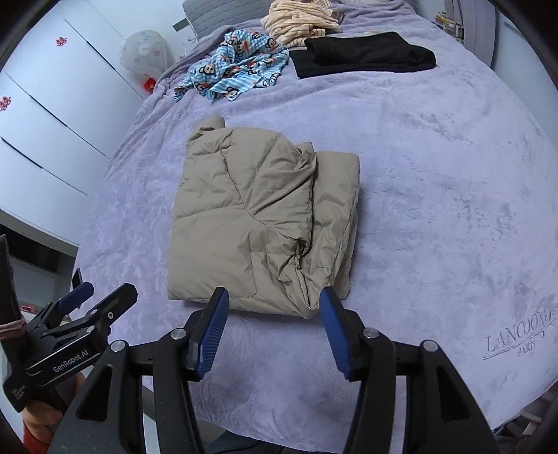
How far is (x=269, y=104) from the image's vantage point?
1.619ft

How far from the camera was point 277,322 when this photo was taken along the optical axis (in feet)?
0.970

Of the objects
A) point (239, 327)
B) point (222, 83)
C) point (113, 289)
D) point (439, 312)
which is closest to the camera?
point (439, 312)

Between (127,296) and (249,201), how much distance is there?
0.188 meters

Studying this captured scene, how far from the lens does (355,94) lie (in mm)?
415

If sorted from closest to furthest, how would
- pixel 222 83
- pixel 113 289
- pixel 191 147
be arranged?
pixel 191 147 → pixel 113 289 → pixel 222 83

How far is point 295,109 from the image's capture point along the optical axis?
463 millimetres

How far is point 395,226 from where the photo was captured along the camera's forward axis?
291 mm

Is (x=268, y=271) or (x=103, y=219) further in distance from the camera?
(x=103, y=219)

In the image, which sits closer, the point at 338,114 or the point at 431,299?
the point at 431,299

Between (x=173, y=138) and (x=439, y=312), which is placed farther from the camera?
(x=173, y=138)

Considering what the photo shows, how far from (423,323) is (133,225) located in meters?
0.677

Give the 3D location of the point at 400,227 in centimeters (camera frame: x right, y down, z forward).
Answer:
(19.5, -1.6, 28.7)

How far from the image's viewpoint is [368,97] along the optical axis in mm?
399

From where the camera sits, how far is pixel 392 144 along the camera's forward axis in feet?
1.105

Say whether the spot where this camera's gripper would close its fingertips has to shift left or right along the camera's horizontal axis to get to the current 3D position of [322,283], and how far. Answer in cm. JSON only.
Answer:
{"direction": "right", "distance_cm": 4.9}

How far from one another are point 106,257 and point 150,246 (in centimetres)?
22.5

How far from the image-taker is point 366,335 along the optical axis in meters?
0.077

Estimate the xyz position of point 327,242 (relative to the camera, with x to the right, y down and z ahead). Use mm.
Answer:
(62, 4, 239)

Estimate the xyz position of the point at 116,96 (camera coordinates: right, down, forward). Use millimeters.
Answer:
(-1402, -1271, 1215)

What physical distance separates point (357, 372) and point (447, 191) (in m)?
0.360

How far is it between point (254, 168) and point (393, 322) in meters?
0.284

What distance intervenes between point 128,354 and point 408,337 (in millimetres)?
305

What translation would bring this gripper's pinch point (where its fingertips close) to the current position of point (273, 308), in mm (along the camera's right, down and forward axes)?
(0, 41, 100)

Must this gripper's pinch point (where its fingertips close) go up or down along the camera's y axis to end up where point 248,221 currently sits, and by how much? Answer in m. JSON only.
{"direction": "up", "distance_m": 0.058}

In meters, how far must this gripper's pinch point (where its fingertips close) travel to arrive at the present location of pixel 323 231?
0.145

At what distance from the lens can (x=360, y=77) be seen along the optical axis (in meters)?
0.428
